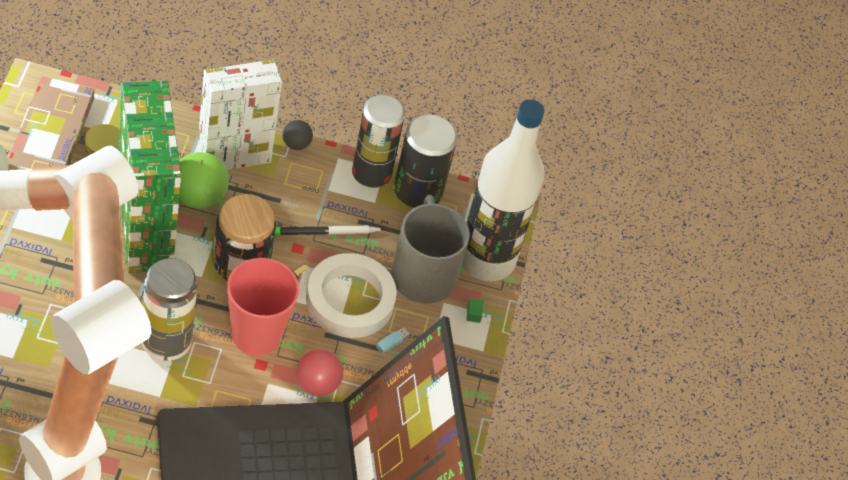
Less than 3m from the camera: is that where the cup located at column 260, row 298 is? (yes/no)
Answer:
Yes
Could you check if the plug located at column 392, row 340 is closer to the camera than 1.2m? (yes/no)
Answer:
No
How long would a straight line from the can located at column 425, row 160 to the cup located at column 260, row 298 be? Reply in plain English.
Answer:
Looks like 0.27m.
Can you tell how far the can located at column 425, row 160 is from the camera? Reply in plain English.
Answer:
It's 2.48m away.
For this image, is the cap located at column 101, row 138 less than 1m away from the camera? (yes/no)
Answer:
No
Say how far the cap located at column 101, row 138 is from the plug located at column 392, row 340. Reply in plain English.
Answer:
0.47m
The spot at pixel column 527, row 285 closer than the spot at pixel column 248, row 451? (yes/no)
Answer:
No
